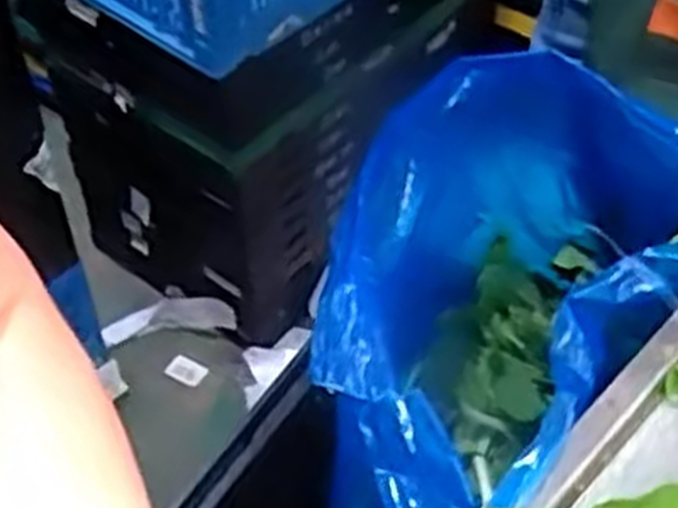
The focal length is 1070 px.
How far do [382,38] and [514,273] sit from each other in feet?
2.31

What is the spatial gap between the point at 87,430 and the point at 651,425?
1.273 ft

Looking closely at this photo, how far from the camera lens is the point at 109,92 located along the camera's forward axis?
1.53 m

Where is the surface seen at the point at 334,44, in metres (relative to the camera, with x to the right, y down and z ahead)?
(-0.005, -0.286, 1.452)

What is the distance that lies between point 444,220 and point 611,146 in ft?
0.59

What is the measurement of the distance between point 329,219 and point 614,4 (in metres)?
0.84

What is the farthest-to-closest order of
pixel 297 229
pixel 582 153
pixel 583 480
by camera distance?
pixel 297 229 > pixel 582 153 > pixel 583 480

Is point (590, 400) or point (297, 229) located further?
point (297, 229)

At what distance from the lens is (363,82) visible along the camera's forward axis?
1510 millimetres

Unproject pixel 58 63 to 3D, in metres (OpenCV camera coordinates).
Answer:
(-0.413, -0.282, 1.577)

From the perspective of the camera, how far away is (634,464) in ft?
2.04

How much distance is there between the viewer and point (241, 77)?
1360 mm

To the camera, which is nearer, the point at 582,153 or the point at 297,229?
the point at 582,153

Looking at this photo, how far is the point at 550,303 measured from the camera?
930 millimetres

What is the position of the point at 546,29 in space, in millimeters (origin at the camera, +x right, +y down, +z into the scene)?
(177, -192, 903)

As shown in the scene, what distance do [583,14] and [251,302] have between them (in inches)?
34.63

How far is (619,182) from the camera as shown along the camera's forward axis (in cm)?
81.8

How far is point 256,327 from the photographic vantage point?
1677 mm

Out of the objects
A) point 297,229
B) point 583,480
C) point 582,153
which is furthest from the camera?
point 297,229

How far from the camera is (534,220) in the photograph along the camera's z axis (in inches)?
35.25

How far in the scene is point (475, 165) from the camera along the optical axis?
887mm

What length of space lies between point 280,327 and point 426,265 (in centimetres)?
76.2
